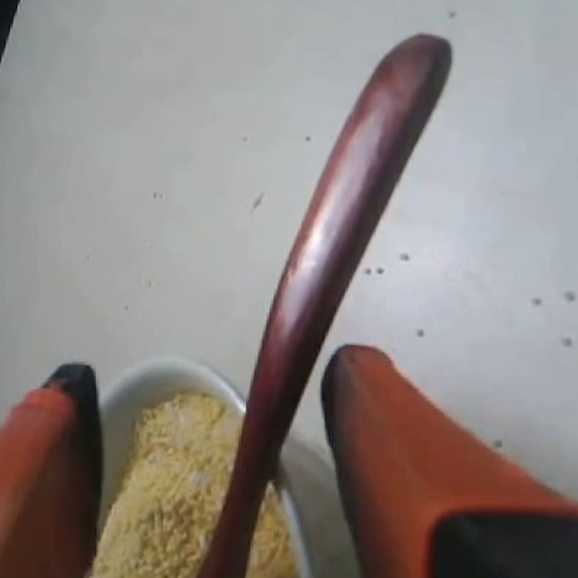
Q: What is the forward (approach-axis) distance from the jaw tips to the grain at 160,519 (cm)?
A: 3.8 centimetres.
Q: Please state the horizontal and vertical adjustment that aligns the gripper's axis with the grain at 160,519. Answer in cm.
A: Left 1.3 centimetres, down 5.6 centimetres.
